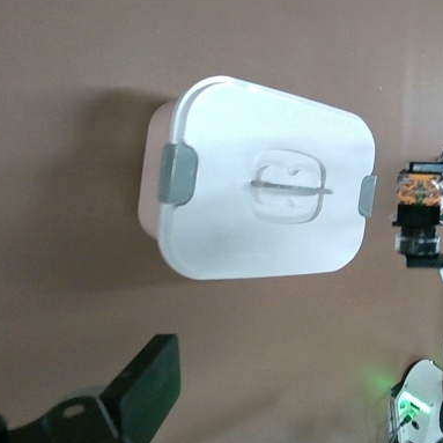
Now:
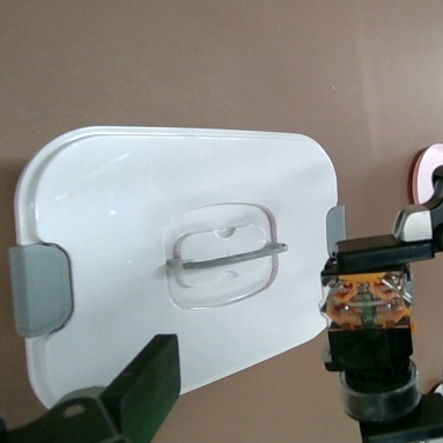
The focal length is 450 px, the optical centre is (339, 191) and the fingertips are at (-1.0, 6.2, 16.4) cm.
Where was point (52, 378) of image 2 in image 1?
[173, 236]
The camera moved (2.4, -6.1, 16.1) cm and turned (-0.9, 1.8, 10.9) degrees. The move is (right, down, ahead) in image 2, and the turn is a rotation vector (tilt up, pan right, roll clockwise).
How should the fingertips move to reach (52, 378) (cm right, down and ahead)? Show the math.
Same point in image 1: (173, 236)
Lens distortion: small
Corrected for the turn = (173, 236) rotated by (0.9, -1.8, -10.9) degrees = (168, 262)
Disparity in x = 168 − 52 = 116 px
Pixels from centre = 168 − 339 = -171 px
Depth = (focal length × move right − pixels from centre × move ahead) ÷ disparity = (450 × 2.4 − (-171) × 16.1) ÷ 116 = (1080 − (-2753.1)) ÷ 116 = 3833.1 ÷ 116 = 33.0 cm
Right of the camera ≈ -21.3 cm
Down from the camera ≈ 13.9 cm
Offset = (right, down, depth) − fingertips = (-21.3, 13.9, 33.0) − (-1.0, 6.2, 16.4) = (-20.3, 7.7, 16.6) cm
Is that point where the fingertips would close? no
